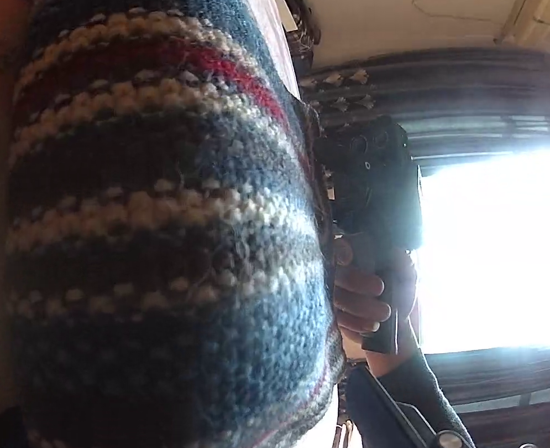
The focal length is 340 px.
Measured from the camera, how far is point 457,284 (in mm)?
2197

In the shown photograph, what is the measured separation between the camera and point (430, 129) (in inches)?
86.12

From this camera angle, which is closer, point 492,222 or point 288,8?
point 288,8

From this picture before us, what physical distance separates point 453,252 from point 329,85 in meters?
1.474

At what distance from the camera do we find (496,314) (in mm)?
2077

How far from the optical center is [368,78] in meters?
2.292

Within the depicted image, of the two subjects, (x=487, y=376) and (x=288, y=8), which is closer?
(x=288, y=8)

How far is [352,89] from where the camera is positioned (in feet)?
7.632

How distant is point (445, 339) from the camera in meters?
2.192

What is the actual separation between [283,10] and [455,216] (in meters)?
1.741

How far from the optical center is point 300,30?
1.819 metres

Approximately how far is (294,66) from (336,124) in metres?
0.513

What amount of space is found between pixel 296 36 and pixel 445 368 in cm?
239.9

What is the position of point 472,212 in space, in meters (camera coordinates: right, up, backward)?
(1.445, 0.137, -2.173)

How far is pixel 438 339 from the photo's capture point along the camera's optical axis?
2.220 metres

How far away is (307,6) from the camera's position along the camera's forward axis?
6.067 feet

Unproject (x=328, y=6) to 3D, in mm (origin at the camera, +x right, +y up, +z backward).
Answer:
(420, 1443, -1906)

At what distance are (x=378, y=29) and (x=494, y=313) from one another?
2.160 meters

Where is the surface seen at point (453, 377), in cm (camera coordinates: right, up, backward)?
(135.8, -102.3, -204.2)

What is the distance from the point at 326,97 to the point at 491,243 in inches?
62.38
